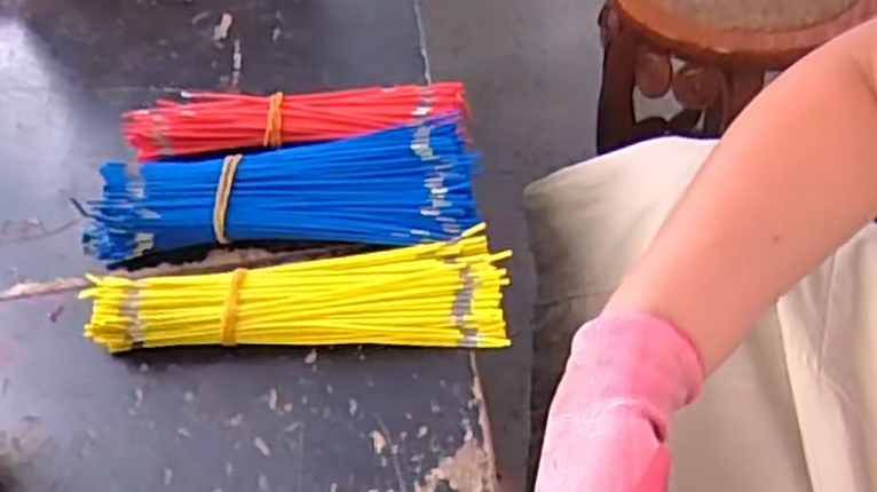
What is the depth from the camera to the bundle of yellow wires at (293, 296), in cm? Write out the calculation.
Opposite edges: (81, 291), (505, 288)
Real size parallel to the image plane ≈ 25.0 cm
Size in pixels = √((505 − 81)² + (291 − 288)²) = 424 px
Focal length ≈ 870 px
Distance = focal length × real size / size in pixels = 870 × 25.0 / 424 = 51.3 cm
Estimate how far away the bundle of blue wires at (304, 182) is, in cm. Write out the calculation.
Opposite edges: (87, 227), (471, 174)
Real size parallel to the image plane ≈ 25.4 cm
Size in pixels = √((471 − 87)² + (227 − 174)²) = 388 px
Distance = focal length × real size / size in pixels = 870 × 25.4 / 388 = 57.0 cm
